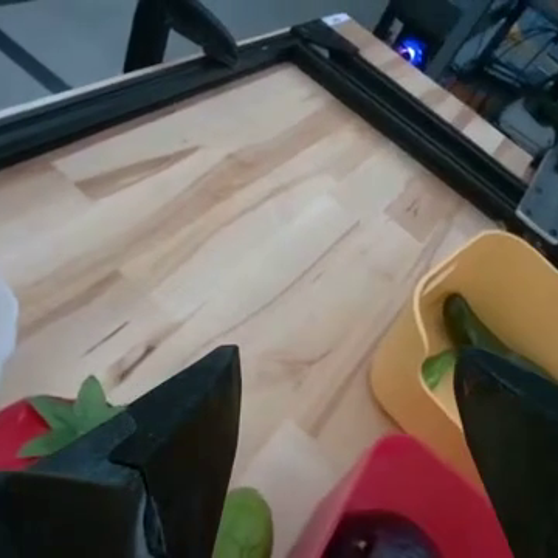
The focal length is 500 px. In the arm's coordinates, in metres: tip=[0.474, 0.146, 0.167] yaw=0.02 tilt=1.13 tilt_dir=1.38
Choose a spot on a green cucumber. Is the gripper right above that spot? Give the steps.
Green cucumber: pixel (247, 526)
Spot straight below the gripper: below the image
Offset right in the image ~ 0.022 m
Offset up in the image ~ 0.008 m
Image right, in the arm's axes = (cos(yaw), sin(yaw)) = (cos(0.02), sin(0.02)) = (1.000, 0.020)
Image up, in the arm's axes = (-sin(yaw), cos(yaw)) = (-0.020, 1.000)
Move = offset right * image right + offset up * image up = 0.022 * (1.000, 0.020) + 0.008 * (-0.020, 1.000) = (0.022, 0.008) m
Goal = tip + move = (0.474, 0.146) + (0.022, 0.008) = (0.496, 0.154) m
Length of the move = sqrt(0.022**2 + 0.008**2) = 0.023 m
Lined up (within 0.02 m)? 0.023 >= 0.02, so no
